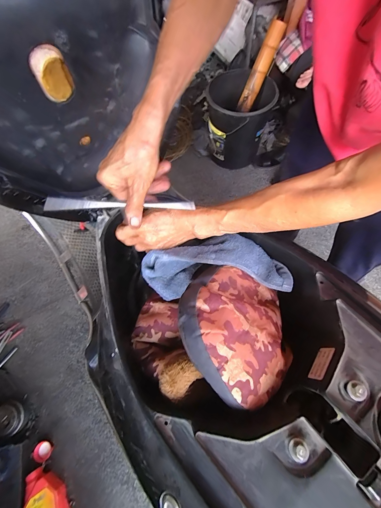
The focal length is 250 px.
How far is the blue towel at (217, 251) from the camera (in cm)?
39.7
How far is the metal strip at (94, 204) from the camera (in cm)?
33.4
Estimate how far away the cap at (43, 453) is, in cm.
84.3
